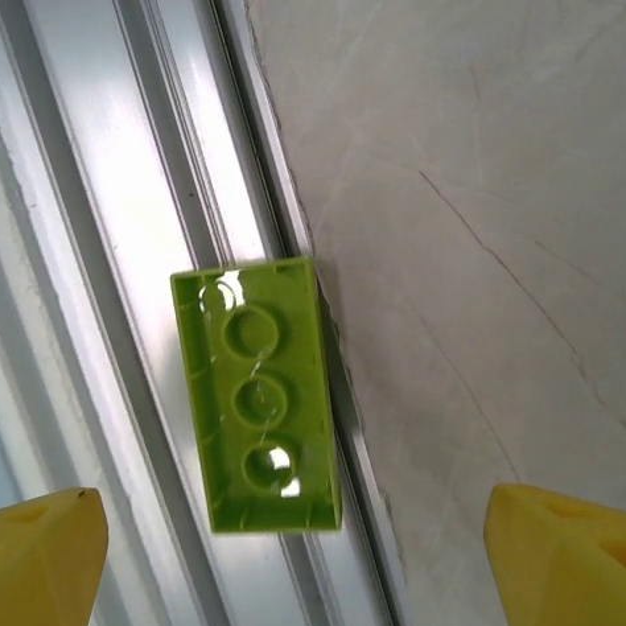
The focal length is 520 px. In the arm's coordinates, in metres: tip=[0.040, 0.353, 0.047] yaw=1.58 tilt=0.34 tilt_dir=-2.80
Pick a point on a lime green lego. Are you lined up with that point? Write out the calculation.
Lime green lego: pixel (255, 398)
Spot straight below the gripper: (308, 448)
Offset right in the picture ≈ -0.012 m
Offset up in the picture ≈ 0.012 m
Picture right, in the arm's axes = (cos(yaw), sin(yaw)) = (cos(1.58), sin(1.58)) = (-0.009, 1.000)
Picture up, in the arm's axes = (-sin(yaw), cos(yaw)) = (-1.000, -0.009)
Move = offset right × picture right + offset up × picture up = -0.012 × (-0.009, 1.000) + 0.012 × (-1.000, -0.009) = (-0.012, -0.012) m
Target = tip + move = (0.040, 0.353) + (-0.012, -0.012) = (0.028, 0.341) m
Length of the move = √((-0.012)² + (-0.012)²) = 0.017 m
Lined up (within 0.02 m)? 0.017 < 0.02, so yes
